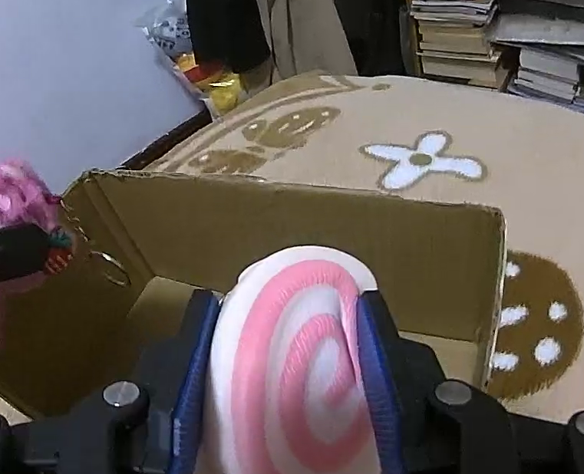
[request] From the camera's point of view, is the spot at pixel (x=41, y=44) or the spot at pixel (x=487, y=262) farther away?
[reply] the spot at pixel (x=41, y=44)
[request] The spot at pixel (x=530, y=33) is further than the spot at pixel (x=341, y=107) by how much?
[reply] 37.2 centimeters
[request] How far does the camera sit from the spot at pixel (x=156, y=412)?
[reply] 7.4 centimeters
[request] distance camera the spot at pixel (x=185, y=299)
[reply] 32.7 centimeters
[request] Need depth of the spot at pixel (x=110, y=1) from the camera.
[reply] 103.1 centimeters
